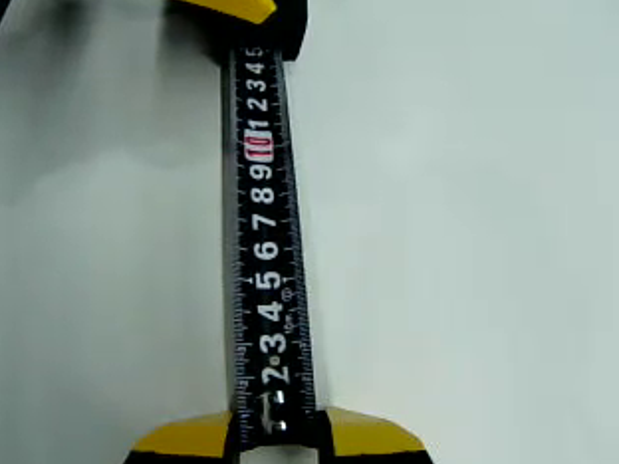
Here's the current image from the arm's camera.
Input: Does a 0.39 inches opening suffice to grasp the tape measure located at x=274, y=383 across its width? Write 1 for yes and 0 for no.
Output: 0
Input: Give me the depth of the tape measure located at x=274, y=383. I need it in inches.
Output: Depth: 4.7 inches.
